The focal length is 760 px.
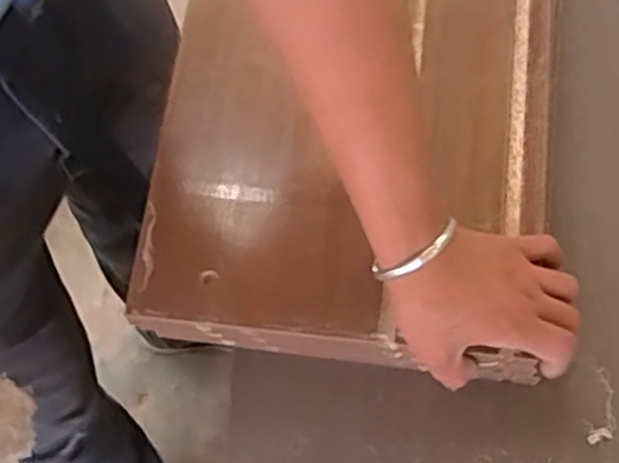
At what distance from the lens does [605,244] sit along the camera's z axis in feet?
1.950

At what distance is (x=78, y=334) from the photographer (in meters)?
0.789

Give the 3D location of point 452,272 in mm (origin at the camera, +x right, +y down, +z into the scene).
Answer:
(90, 26, 468)

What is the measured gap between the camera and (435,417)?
537 millimetres

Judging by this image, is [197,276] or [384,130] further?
[197,276]

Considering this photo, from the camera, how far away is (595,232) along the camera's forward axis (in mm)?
599

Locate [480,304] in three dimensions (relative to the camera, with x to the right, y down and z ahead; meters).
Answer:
(0.108, 0.046, 0.466)

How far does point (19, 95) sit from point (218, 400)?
2.477ft

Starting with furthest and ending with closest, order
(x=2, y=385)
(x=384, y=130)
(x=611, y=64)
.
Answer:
(x=611, y=64), (x=2, y=385), (x=384, y=130)

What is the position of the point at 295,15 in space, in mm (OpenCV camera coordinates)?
(-5, -110, 421)

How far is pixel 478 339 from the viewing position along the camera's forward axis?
467 mm

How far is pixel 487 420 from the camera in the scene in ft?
1.751

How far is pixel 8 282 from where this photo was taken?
2.098 feet

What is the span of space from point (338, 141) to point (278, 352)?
7.00 inches

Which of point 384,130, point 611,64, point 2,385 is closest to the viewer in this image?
point 384,130

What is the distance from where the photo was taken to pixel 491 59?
0.602m

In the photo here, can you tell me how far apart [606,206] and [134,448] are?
2.206ft

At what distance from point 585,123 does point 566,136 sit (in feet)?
0.071

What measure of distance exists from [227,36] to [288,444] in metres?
0.306

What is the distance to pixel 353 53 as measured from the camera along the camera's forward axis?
1.383ft

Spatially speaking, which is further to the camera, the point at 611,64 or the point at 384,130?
the point at 611,64

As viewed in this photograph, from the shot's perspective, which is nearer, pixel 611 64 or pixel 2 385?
pixel 2 385

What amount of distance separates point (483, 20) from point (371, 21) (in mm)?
237
